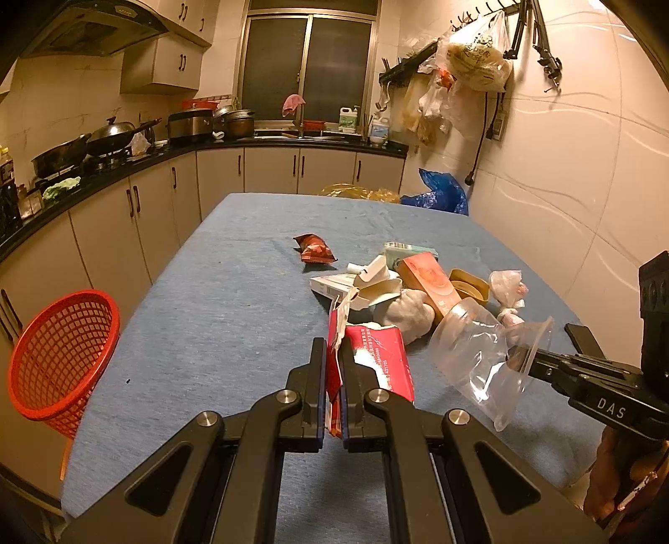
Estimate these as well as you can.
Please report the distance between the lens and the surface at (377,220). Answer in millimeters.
548 mm

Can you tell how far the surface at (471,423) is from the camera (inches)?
2.4 in

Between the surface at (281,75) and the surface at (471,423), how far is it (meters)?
2.431 m

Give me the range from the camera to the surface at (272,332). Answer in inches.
9.7 in

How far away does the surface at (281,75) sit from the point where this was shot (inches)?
65.2 in

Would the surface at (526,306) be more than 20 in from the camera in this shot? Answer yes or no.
no

